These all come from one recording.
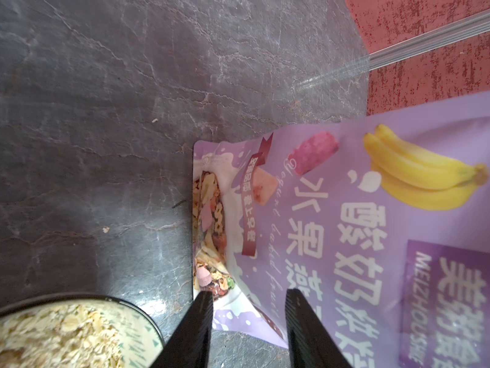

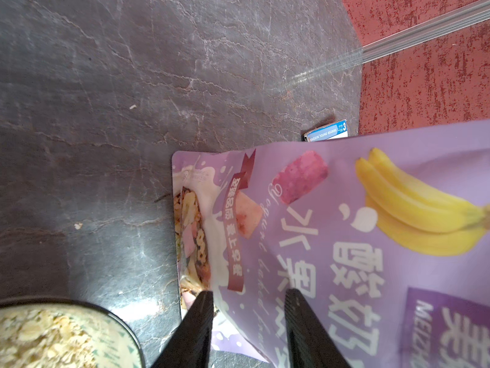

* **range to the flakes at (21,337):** 97 mm
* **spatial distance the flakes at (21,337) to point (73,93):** 128 mm
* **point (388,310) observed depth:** 71 mm
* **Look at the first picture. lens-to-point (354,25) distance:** 509 mm
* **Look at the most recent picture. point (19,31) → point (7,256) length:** 119 mm
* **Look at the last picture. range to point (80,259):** 141 mm
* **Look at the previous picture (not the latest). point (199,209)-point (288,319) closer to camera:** point (288,319)
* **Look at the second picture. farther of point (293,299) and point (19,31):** point (19,31)
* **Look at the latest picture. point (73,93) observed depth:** 137 mm
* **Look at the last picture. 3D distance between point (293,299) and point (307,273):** 11 mm
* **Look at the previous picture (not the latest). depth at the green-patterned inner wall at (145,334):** 121 mm
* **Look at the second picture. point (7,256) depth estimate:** 118 mm
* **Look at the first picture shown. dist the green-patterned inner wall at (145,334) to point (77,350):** 33 mm
